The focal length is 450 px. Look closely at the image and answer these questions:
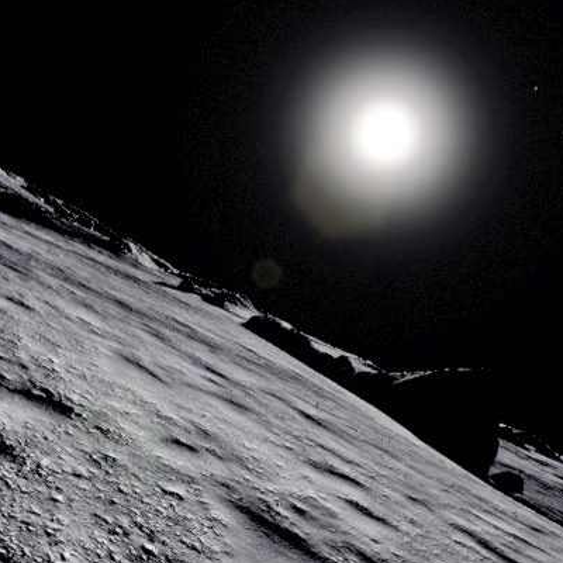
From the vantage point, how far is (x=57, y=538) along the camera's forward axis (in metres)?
2.15

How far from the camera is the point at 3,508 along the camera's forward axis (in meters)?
2.16

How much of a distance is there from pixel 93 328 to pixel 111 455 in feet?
16.9

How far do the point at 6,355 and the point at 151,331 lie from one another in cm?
674

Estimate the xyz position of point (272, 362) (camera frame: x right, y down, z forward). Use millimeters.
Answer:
(-456, 3455, 18601)

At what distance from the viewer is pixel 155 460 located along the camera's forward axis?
3681 millimetres

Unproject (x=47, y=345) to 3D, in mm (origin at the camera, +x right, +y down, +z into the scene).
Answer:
(-3043, 847, 5488)

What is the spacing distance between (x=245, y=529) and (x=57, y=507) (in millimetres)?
1463

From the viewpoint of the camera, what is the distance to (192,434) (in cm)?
484

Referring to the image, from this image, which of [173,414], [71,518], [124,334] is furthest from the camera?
[124,334]

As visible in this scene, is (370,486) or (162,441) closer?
(162,441)

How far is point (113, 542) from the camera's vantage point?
234 cm

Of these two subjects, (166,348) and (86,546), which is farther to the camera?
(166,348)

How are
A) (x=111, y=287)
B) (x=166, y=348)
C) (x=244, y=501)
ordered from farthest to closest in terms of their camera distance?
(x=111, y=287) → (x=166, y=348) → (x=244, y=501)

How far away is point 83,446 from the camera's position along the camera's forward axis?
3282 mm

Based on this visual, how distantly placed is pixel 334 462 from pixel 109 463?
4.22 meters

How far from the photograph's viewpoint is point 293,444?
659 cm

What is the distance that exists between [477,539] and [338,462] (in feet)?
6.62

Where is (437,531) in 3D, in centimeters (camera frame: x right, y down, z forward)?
(191, 314, 564)

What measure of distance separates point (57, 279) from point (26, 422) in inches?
412

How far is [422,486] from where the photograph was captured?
7925 millimetres

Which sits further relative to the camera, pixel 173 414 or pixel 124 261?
pixel 124 261

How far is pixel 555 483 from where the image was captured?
6729 cm
